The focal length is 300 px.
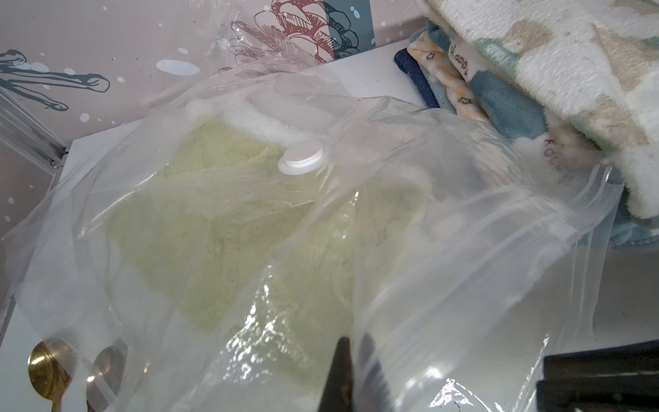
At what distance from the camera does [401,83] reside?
48.1cm

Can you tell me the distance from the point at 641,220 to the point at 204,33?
24.09 inches

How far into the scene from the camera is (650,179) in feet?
0.629

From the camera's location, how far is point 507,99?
0.940ft

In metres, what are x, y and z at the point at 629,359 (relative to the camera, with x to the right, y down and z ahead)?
(0.140, 0.067, 0.135)

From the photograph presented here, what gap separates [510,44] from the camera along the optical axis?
269 mm

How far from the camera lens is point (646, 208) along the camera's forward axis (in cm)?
19.6

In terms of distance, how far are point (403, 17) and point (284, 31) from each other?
0.238m

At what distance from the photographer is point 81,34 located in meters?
0.468

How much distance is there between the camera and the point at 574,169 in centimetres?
23.9

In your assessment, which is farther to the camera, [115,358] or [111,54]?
[111,54]

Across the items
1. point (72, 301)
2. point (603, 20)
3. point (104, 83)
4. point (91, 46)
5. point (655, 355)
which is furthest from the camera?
point (104, 83)

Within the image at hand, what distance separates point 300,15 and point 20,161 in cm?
52.8

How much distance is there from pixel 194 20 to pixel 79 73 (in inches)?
8.08

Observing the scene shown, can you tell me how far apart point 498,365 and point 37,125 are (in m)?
0.759

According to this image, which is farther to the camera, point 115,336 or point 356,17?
point 356,17

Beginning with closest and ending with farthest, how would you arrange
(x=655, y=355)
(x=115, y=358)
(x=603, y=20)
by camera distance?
1. (x=655, y=355)
2. (x=603, y=20)
3. (x=115, y=358)

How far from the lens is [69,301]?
392 mm

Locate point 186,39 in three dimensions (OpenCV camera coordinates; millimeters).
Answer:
(-241, -267, 506)

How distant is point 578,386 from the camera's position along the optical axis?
13.1 centimetres

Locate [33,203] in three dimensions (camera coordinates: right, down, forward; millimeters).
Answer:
(-494, -8, 541)

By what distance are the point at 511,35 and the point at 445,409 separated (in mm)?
333
